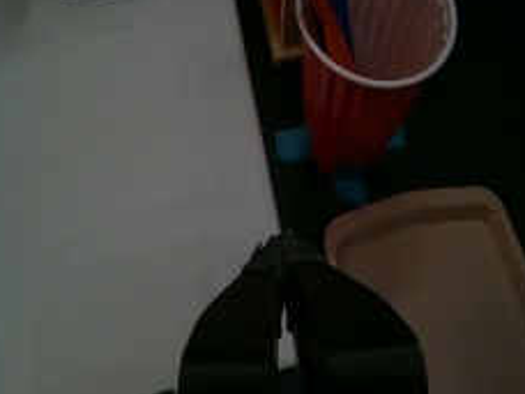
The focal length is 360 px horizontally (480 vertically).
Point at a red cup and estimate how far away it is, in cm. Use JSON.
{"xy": [401, 12], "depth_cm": 25.0}
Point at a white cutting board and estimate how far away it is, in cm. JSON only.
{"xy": [118, 178], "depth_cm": 28.9}
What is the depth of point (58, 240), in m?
0.268
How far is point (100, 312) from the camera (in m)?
0.247
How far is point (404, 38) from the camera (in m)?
0.254
